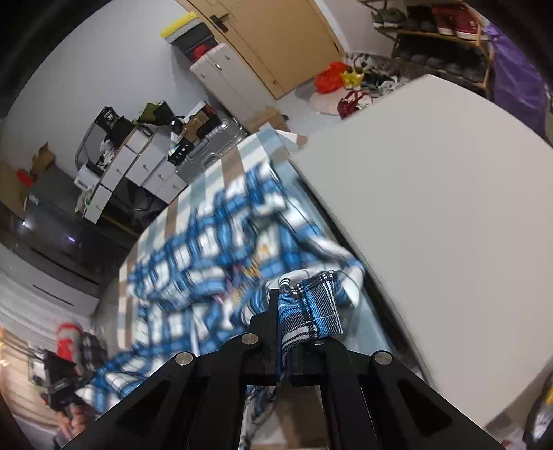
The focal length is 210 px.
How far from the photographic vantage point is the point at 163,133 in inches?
51.21

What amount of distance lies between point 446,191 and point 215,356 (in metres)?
0.242

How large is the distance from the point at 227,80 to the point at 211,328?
1.308m

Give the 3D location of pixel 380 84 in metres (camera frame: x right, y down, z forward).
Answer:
(0.557, -0.871, 0.882)

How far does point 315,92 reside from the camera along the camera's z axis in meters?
1.322

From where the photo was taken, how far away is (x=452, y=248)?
0.148 metres

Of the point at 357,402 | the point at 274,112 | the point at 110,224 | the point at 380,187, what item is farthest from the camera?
the point at 110,224

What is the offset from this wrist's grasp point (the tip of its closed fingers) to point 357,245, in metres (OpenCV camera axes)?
(0.073, -0.029, 0.071)

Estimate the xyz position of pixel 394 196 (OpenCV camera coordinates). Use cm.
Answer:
(11.9, -4.5, 20.0)

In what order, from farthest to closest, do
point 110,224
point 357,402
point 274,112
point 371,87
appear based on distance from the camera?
point 110,224 > point 274,112 > point 371,87 > point 357,402

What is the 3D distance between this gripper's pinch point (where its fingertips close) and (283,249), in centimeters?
16.7

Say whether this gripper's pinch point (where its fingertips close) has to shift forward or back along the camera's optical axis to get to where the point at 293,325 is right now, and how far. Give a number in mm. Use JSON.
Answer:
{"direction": "back", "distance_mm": 37}

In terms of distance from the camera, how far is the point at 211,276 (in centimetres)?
32.8

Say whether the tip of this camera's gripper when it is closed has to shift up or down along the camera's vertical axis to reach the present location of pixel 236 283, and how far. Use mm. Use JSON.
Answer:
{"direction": "down", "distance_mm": 32}

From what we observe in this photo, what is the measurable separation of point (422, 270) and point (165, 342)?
45.0cm

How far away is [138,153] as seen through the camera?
3.761 feet

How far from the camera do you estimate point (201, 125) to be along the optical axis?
110.0 centimetres

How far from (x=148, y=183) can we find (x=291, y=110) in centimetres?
119.2

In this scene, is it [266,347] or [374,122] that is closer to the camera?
[266,347]

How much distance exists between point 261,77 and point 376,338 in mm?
1896

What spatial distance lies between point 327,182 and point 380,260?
120 millimetres

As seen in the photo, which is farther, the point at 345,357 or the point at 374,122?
the point at 374,122

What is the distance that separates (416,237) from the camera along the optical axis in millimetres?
172

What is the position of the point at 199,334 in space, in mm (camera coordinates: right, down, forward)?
(-137, 159, 309)

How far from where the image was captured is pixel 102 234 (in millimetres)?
1360

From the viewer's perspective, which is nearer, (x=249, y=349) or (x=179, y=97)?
(x=249, y=349)

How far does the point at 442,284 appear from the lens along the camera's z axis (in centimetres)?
14.2
